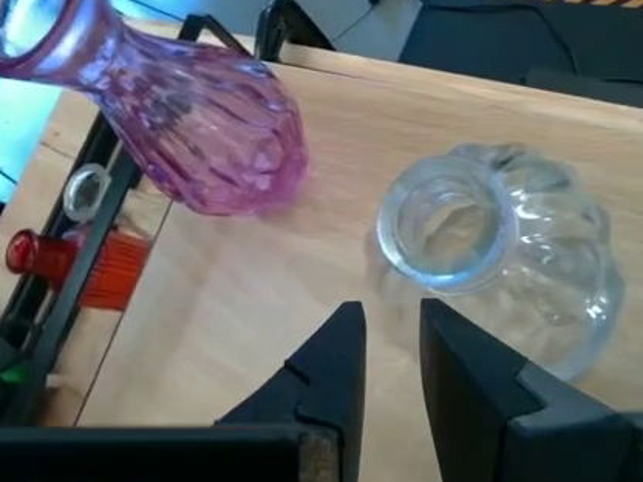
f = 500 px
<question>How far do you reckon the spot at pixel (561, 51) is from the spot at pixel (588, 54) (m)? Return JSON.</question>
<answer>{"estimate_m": 0.060}</answer>
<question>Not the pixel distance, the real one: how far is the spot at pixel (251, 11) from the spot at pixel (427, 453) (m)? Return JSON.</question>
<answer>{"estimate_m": 1.772}</answer>
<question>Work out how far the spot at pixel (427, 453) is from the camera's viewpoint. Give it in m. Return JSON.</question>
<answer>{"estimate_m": 0.162}</answer>
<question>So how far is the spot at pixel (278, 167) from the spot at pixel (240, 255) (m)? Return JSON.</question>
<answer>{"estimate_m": 0.048}</answer>
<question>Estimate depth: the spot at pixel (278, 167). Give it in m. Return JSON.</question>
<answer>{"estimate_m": 0.187}</answer>
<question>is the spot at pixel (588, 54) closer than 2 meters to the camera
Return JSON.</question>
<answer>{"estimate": true}</answer>
